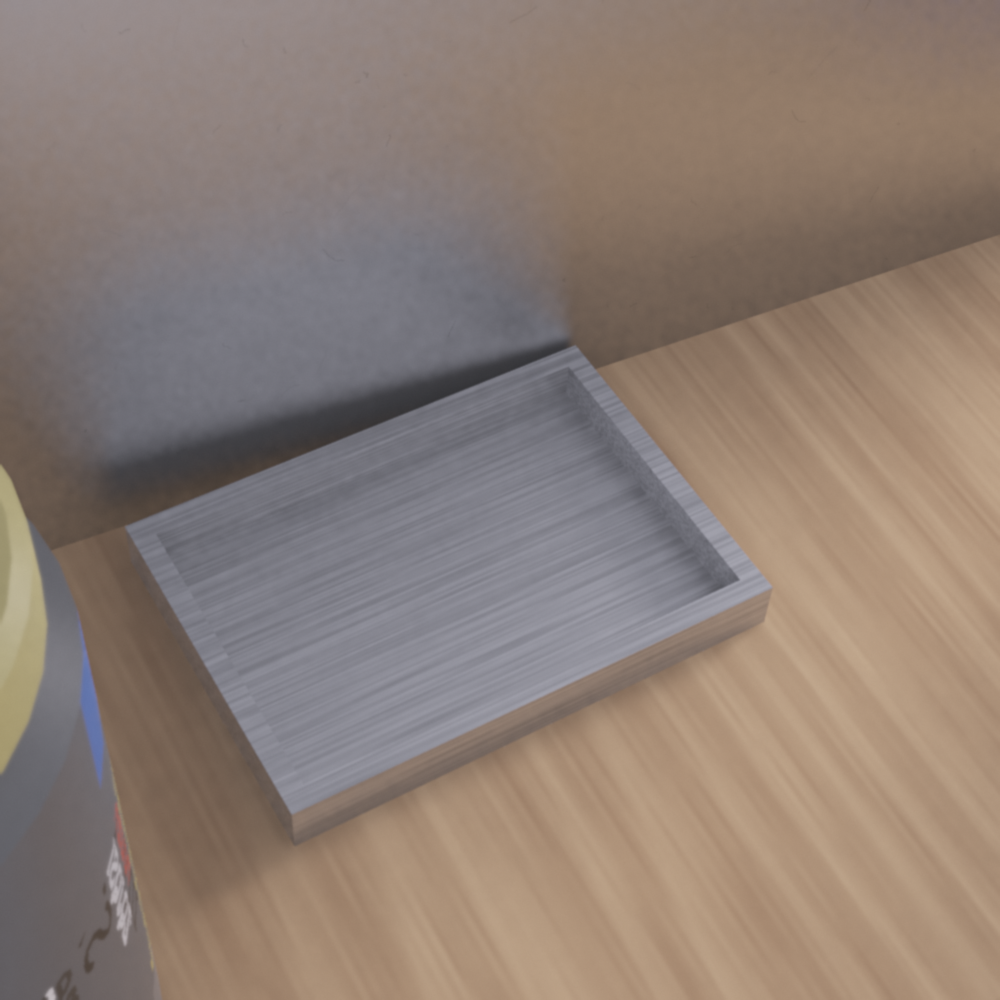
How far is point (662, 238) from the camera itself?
391 millimetres

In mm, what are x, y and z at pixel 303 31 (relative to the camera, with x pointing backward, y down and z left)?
(-311, -75, 32)

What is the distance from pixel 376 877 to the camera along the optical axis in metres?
0.335

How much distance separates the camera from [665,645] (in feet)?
1.175

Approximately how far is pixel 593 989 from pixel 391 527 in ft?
0.334

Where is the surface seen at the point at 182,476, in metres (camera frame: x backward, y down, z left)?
(-0.378, -0.005, 0.062)

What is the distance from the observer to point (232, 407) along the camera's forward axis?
37.0 centimetres

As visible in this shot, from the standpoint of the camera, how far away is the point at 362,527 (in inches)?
14.94

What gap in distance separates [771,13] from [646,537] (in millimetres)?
102

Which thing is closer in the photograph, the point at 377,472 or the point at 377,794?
the point at 377,794

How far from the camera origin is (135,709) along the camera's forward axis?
1.164 ft

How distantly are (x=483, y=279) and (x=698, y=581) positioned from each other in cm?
7.2

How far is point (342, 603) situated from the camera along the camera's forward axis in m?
0.368

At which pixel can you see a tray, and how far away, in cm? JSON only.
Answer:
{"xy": [441, 587], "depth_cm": 37.1}

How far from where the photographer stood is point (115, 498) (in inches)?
14.72

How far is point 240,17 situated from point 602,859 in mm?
155

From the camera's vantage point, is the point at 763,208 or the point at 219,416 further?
the point at 763,208

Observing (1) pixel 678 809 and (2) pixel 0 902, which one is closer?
(2) pixel 0 902
